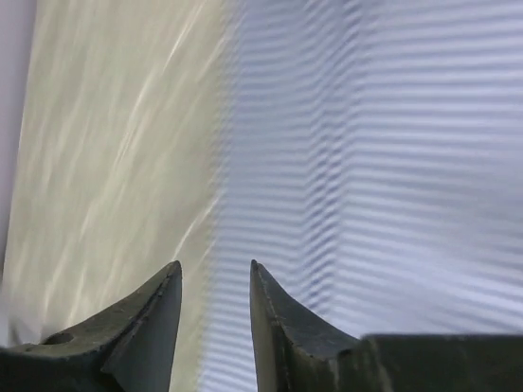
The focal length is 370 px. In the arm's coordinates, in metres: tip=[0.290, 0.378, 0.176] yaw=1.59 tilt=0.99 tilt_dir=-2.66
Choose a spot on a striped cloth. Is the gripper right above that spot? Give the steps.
Striped cloth: at (372, 185)
Going straight down, the gripper lands at: (344, 242)
Error right in the picture ≈ 0.020 m
Error up in the picture ≈ 0.044 m
Picture right, in the arm's axes = (cos(yaw), sin(yaw)) = (cos(1.59), sin(1.59)) = (-0.019, 1.000)
Picture up, in the arm's axes = (-sin(yaw), cos(yaw)) = (-1.000, -0.019)
Move = error right * picture right + error up * picture up = 0.020 * (-0.019, 1.000) + 0.044 * (-1.000, -0.019) = (-0.044, 0.019) m
New position = tip + move = (0.290, 0.378) + (-0.044, 0.019) = (0.246, 0.397) m
Length of the move = sqrt((-0.044)^2 + 0.019^2) = 0.048 m
Lined up (within 0.02 m)? 0.048 >= 0.02, so no
